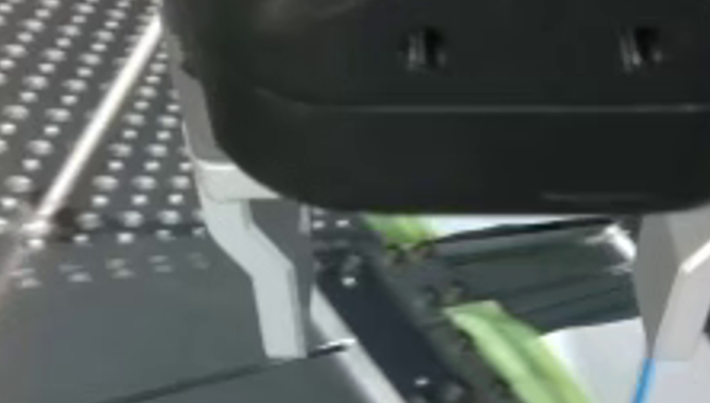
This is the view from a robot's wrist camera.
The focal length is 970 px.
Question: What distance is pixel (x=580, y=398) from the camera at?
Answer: Pixel (x=580, y=398) sits about 49.9 cm away.

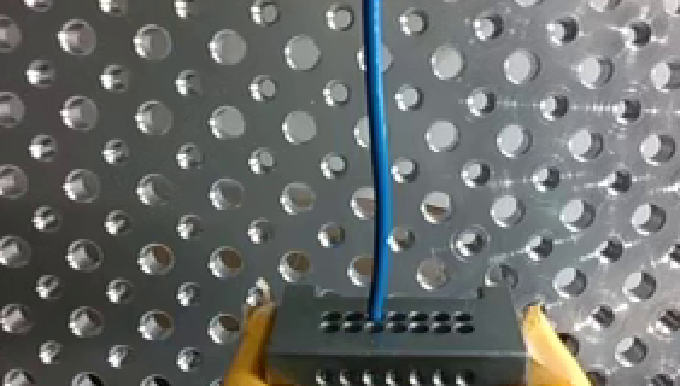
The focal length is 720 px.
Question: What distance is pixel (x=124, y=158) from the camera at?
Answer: Pixel (x=124, y=158) sits about 20.8 cm away.

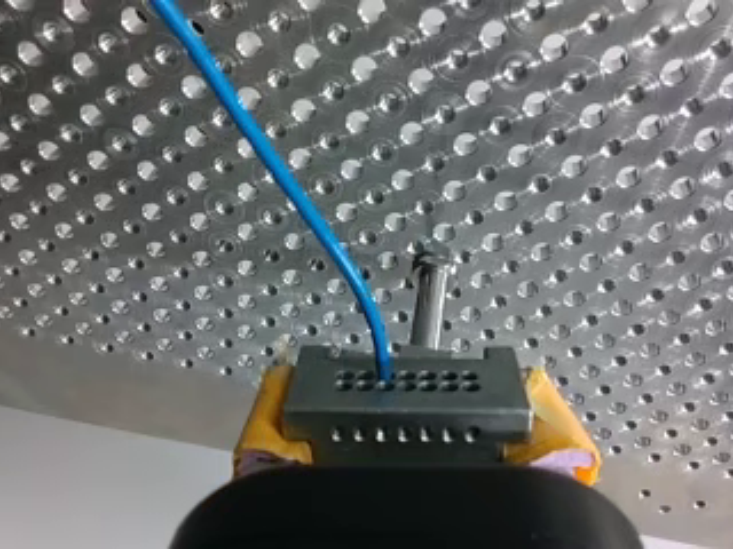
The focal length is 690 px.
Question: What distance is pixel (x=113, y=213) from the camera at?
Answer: Pixel (x=113, y=213) sits about 29.8 cm away.

